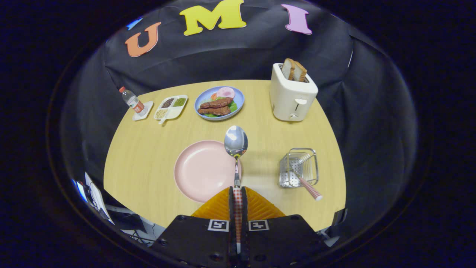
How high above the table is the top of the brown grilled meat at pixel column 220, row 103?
4.4cm
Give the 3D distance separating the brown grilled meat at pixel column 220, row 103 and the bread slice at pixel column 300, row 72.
32.3cm
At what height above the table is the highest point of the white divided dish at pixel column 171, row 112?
1.8cm
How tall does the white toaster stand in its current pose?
17.3cm
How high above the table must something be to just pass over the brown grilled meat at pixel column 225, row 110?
3.9cm
